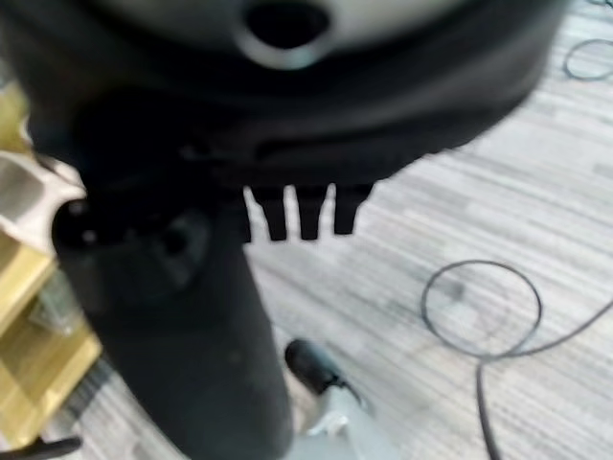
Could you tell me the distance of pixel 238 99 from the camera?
45mm

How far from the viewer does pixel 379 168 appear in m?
0.064

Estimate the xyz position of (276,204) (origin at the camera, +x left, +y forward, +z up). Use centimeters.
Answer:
(1.0, 9.9, 1.3)

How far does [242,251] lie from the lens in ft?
0.255

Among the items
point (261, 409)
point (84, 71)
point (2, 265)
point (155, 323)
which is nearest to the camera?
point (84, 71)

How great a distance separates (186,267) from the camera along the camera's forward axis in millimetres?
61

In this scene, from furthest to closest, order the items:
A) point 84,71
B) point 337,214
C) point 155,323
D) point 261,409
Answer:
point 337,214, point 261,409, point 155,323, point 84,71

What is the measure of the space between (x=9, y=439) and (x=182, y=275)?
690mm

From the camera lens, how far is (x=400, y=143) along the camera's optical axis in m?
0.056

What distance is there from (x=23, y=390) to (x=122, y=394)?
0.517 feet

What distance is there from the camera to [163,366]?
0.069 m

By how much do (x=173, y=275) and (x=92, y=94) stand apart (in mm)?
35

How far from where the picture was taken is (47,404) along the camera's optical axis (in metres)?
0.483

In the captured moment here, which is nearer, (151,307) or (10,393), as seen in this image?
(151,307)

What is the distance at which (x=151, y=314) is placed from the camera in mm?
62

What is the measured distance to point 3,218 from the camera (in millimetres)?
344

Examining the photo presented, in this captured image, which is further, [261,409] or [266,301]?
[266,301]

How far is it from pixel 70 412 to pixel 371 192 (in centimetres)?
77.2

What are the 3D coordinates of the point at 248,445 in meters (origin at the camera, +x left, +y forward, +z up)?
(0.019, 0.096, -0.069)

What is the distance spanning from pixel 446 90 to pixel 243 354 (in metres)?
0.076

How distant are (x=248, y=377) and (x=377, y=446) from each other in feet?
0.815

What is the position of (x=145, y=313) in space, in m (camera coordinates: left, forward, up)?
(0.034, 0.062, -0.016)

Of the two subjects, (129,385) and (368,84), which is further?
(129,385)
